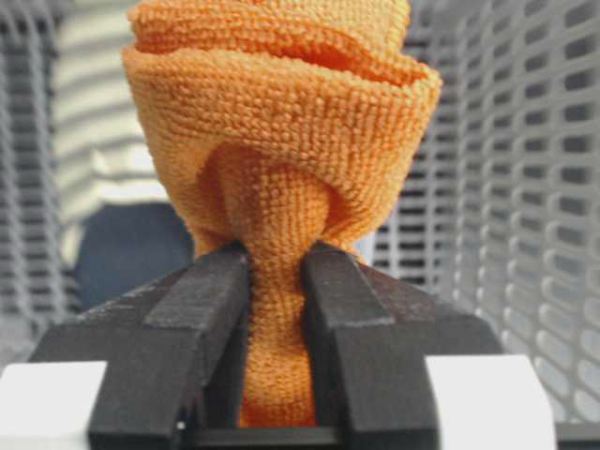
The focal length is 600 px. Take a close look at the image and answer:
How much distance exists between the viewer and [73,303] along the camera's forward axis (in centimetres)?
46.6

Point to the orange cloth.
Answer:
(282, 159)

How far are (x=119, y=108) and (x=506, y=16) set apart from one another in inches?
9.72

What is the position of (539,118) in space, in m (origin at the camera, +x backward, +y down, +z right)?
(-0.354, -0.061, 0.149)

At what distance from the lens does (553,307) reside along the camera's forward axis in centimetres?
33.9

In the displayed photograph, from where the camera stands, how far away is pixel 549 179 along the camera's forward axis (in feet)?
1.103

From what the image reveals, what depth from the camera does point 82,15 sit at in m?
0.360

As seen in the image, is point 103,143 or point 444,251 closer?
point 103,143

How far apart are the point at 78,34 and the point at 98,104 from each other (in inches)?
1.86

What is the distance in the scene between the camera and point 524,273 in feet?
1.248

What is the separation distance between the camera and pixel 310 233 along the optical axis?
13.3cm

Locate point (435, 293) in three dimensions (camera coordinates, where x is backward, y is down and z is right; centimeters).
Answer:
(-49.4, 6.0, 12.1)

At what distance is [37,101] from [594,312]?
0.389m

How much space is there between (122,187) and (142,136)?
0.032 m

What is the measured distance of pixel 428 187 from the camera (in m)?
0.482

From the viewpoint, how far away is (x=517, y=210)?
0.374 meters
